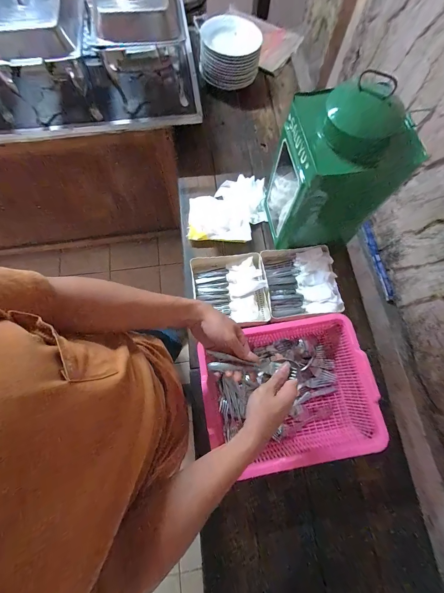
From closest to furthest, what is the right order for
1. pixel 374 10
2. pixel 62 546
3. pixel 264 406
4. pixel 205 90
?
pixel 62 546, pixel 264 406, pixel 205 90, pixel 374 10

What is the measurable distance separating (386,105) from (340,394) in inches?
25.54

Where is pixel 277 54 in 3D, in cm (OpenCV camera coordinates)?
(24.6, -107.5, 111.5)

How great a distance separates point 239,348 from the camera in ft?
1.492

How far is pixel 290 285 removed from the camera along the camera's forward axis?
0.776 meters

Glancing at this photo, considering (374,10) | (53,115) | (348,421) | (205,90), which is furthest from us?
(374,10)

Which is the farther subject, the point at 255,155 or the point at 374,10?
the point at 374,10

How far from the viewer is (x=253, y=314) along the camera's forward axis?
2.351 ft

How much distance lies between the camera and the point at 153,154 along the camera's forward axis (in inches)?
38.93

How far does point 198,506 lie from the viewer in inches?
13.61

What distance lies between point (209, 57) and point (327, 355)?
118.4cm

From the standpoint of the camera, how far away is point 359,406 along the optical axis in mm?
626

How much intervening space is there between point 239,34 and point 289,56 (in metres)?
0.274

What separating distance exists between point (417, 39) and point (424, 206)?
702mm

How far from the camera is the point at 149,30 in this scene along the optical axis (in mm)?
678

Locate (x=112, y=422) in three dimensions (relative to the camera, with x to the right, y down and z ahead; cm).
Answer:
(-12.0, 13.8, 27.4)

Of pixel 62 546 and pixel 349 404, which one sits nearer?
pixel 62 546

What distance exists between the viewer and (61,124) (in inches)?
33.10

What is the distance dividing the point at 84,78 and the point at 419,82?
4.397 ft

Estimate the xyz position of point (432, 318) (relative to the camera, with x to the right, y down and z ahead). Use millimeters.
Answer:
(963, 102, 1151)

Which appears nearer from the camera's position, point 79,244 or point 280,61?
point 280,61

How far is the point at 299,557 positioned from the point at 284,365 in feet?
2.132

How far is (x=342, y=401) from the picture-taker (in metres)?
0.654
